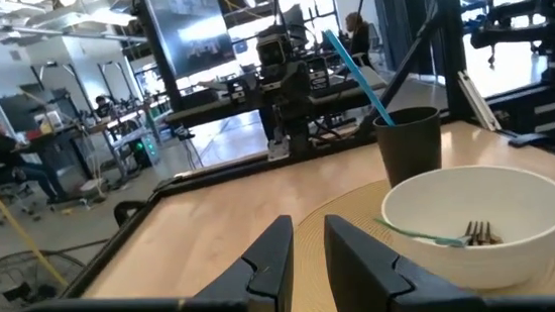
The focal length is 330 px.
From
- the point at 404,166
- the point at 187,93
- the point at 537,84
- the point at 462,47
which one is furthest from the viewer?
the point at 187,93

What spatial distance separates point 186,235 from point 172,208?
165 millimetres

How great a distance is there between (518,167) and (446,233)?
8.17 inches

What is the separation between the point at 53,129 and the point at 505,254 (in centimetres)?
464.7

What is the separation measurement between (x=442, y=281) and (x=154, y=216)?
2.317 feet

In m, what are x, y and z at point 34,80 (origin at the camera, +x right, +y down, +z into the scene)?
(-3.695, -1.151, 4.942)

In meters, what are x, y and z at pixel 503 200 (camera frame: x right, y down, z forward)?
(0.231, 0.046, 0.332)

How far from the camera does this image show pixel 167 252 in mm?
526

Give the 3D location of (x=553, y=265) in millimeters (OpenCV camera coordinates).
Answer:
(251, 99, 292)

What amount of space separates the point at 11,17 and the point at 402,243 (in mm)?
5779

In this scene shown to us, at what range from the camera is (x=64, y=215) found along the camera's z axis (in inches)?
150.30

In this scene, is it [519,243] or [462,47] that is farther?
[462,47]

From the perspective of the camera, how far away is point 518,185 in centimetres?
31.7

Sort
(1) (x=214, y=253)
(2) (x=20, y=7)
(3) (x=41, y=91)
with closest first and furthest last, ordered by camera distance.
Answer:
(1) (x=214, y=253), (2) (x=20, y=7), (3) (x=41, y=91)

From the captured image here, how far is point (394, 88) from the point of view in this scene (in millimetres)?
713

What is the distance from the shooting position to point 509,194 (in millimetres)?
326

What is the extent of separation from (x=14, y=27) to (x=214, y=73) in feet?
14.735

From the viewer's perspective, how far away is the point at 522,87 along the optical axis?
2.461 feet

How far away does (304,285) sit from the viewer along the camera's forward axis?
0.362 m

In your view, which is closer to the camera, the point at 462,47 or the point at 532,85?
the point at 462,47

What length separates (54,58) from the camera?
16.005 feet

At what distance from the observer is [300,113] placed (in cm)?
74.2

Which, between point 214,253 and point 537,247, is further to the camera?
point 214,253
